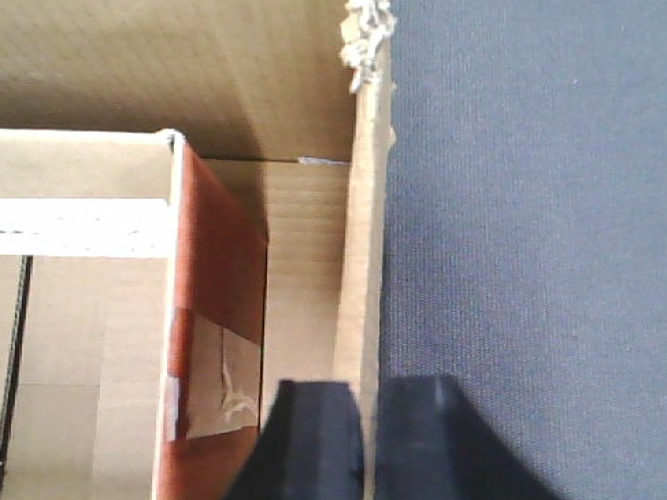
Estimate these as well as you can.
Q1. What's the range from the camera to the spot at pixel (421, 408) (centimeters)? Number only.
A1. 9.4

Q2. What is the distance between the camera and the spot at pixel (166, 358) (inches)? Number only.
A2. 7.3

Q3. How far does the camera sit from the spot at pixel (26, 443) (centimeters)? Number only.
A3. 31.0

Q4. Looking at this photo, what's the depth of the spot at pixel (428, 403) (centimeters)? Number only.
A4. 9.5

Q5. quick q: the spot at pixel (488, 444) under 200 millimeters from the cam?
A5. Yep.

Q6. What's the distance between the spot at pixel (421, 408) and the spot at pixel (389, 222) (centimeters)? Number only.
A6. 24.5

